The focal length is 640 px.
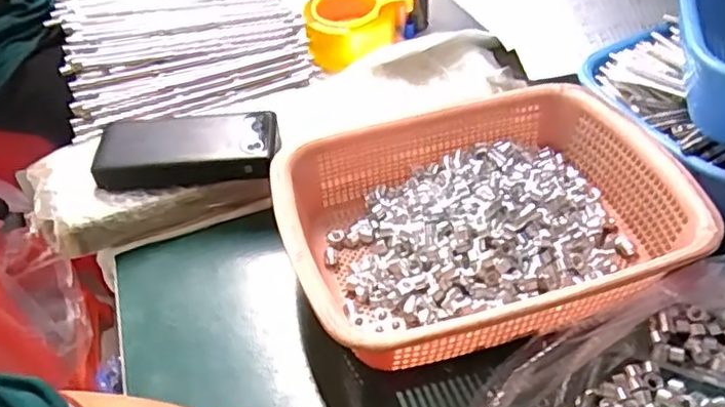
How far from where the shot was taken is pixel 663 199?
19.33 inches

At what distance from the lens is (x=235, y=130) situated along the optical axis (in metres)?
0.56

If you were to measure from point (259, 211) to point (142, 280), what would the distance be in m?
0.12

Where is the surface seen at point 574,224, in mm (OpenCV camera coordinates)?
(170, 17, 518)

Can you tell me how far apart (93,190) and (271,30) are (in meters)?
0.26

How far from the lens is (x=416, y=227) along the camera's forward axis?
505mm

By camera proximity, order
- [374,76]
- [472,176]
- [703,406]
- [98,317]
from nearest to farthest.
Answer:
[703,406]
[472,176]
[374,76]
[98,317]

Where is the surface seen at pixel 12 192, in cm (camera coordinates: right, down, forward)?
(-56.0, -1.8, 102.9)

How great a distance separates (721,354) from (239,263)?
0.37 metres

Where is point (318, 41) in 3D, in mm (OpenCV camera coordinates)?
(-50, -184, 740)

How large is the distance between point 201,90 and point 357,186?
0.650 ft

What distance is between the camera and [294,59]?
2.186 feet

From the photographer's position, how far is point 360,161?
54.7 cm

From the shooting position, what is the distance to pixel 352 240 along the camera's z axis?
53.1 centimetres

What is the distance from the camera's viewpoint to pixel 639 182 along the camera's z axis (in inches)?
20.34

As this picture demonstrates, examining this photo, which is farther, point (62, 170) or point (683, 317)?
point (62, 170)

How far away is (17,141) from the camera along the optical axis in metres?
1.12

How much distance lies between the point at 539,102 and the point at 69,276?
35.46 inches

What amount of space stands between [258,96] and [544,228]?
308 millimetres

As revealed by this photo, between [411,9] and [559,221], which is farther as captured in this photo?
[411,9]

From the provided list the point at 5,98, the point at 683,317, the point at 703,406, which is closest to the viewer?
the point at 703,406

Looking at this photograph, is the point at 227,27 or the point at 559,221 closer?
the point at 559,221

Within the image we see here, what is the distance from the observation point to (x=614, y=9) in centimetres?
69.3
